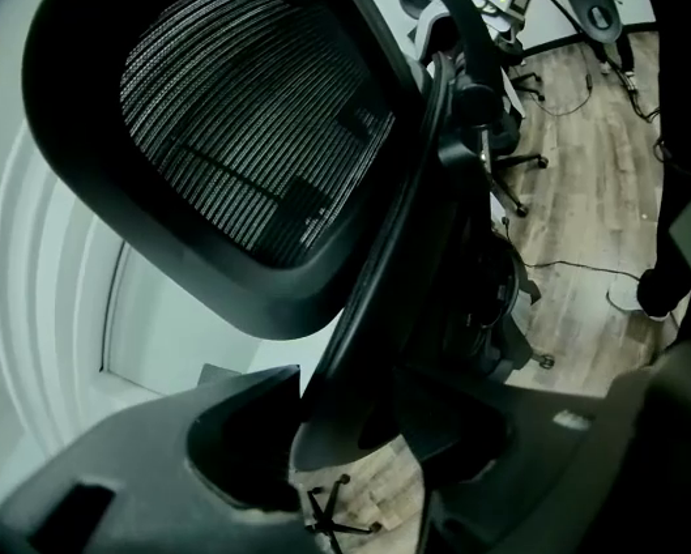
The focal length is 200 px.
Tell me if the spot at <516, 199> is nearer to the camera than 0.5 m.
No
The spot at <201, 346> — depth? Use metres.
1.124
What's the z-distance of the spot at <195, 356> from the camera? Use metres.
1.114
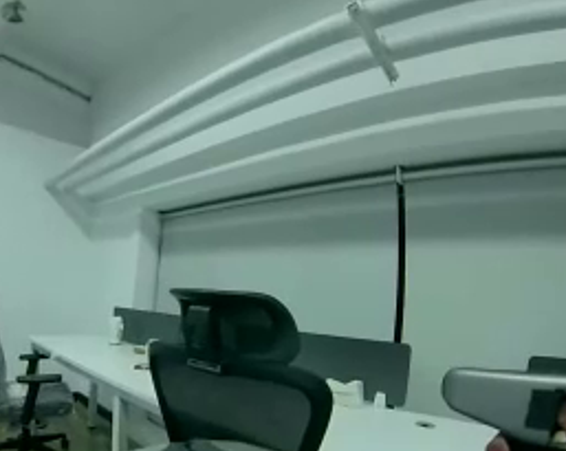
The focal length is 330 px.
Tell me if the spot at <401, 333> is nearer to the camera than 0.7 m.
No
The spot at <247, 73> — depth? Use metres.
1.305
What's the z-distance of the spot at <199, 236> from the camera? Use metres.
2.212
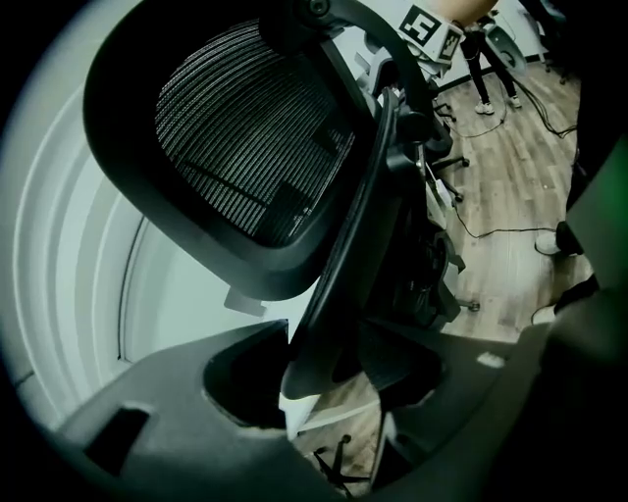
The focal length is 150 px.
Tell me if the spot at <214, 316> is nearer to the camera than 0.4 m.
No
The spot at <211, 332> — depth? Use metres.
0.875
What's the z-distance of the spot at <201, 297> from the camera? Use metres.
0.860
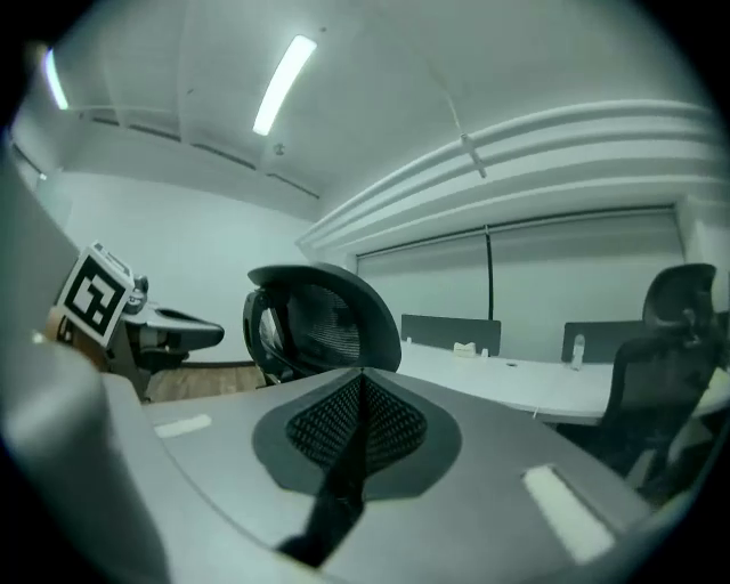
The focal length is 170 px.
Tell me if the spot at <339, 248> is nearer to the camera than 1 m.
No
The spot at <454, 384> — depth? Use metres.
0.632
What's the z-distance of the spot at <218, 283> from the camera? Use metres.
1.873
